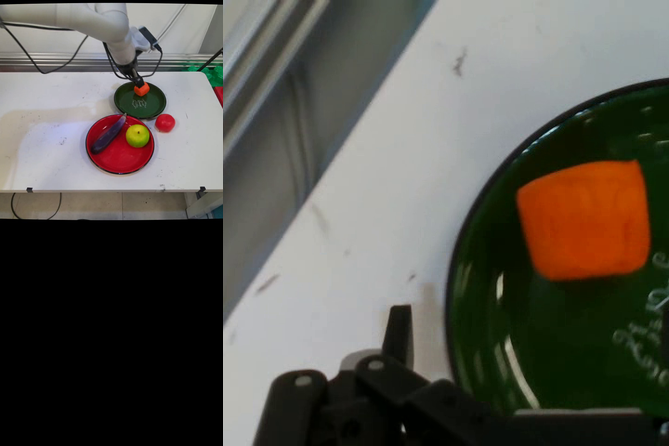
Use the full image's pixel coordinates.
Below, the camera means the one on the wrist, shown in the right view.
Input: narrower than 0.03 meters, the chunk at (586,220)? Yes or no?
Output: No.
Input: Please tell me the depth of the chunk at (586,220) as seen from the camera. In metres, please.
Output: 0.249 meters, roughly.
